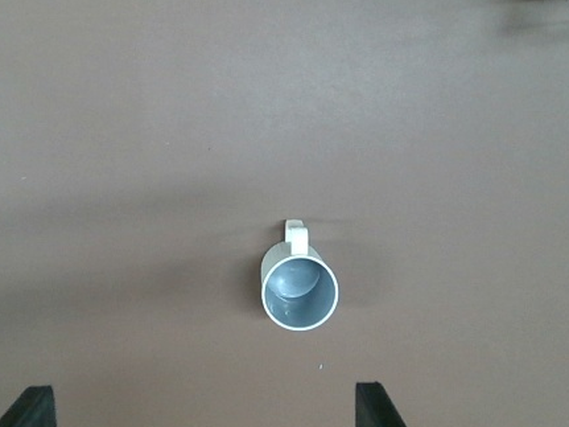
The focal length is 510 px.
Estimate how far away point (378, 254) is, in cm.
63.2
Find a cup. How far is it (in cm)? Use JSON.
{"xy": [297, 283], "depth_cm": 63.3}
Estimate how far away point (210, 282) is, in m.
0.640
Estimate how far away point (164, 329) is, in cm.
65.1
